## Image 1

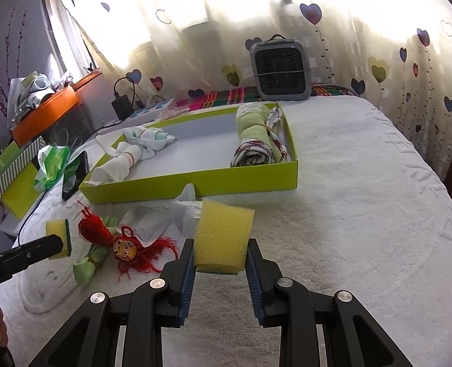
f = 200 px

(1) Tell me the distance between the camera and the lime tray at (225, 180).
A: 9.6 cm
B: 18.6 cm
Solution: B
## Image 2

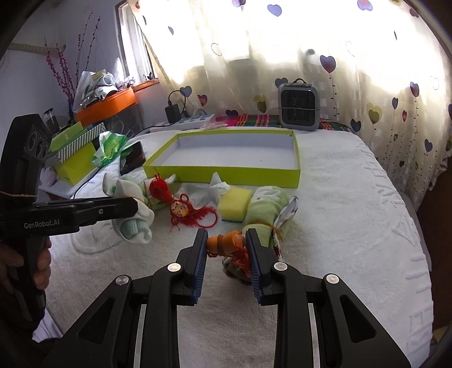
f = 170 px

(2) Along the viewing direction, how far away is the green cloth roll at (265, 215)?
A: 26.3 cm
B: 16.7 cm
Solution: B
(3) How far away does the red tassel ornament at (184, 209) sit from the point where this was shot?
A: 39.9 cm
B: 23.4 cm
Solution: B
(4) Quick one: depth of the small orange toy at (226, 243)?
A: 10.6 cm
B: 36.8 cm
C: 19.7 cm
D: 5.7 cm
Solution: A
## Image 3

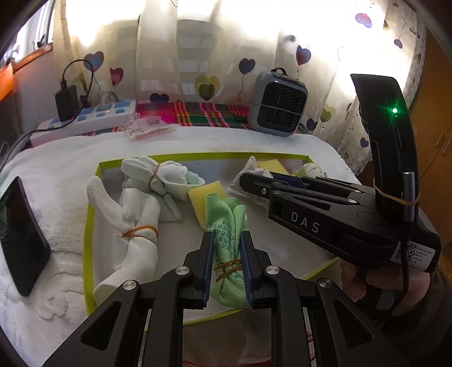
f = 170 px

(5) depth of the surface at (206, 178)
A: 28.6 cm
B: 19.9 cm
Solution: B
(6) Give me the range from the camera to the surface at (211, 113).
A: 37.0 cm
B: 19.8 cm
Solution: A
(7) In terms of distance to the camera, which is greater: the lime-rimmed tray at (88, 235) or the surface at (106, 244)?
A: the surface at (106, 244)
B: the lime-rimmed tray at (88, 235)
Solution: A
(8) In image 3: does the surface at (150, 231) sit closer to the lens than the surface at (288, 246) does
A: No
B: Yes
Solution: B
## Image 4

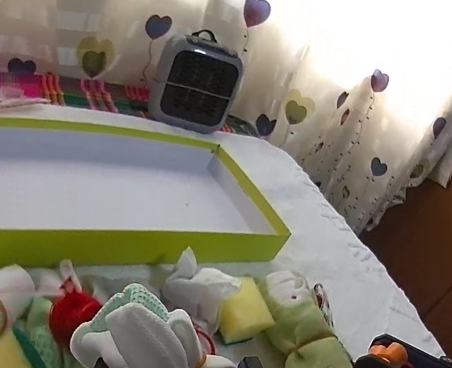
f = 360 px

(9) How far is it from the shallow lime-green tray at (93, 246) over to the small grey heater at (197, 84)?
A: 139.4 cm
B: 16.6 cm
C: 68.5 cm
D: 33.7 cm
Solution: D
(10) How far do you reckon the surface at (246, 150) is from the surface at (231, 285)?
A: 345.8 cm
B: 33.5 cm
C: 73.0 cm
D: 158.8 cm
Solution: B
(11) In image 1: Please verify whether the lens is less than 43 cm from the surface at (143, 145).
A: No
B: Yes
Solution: B
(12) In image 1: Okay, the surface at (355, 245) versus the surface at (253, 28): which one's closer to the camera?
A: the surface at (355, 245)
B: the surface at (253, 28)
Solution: A
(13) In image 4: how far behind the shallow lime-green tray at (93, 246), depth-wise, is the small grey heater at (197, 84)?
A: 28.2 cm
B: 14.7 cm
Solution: A
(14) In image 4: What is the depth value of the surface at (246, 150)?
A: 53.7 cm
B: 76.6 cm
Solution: A
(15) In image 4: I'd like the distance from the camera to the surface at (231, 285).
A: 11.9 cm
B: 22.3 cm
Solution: B
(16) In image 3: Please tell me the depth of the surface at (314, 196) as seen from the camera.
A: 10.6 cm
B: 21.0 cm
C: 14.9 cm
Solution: A
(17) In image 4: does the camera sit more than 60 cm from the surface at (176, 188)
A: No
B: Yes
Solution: A
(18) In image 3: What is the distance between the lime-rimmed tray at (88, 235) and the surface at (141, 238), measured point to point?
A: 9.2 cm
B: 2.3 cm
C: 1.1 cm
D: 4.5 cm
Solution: D
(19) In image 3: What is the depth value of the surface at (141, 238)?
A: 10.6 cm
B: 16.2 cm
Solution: A
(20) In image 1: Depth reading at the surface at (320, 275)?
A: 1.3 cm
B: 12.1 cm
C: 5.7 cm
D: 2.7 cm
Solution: B
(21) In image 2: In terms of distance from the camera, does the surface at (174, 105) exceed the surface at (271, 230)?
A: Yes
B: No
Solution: A
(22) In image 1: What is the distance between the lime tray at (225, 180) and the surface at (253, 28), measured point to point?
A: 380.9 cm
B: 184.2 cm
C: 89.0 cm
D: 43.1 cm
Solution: D
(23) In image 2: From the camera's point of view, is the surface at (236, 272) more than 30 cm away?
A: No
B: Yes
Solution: A
